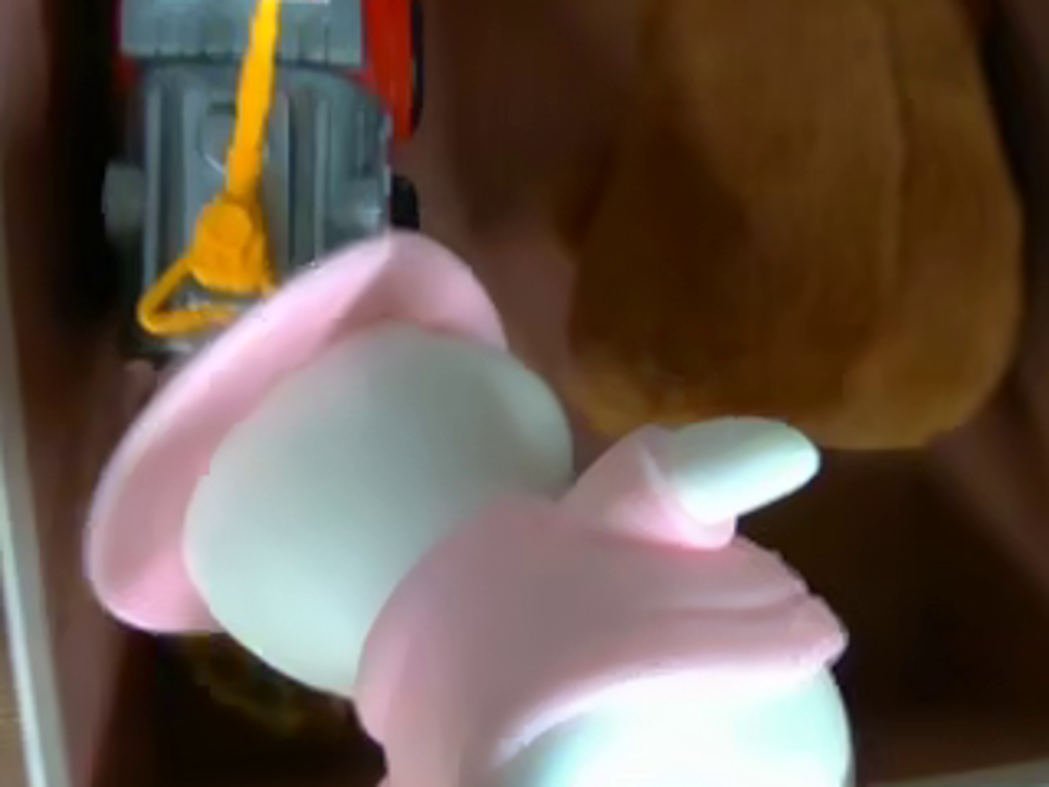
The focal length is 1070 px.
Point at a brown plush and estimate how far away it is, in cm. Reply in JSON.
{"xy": [798, 260], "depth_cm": 19.2}
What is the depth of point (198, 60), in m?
0.183
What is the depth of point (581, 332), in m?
0.223
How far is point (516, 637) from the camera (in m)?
0.093
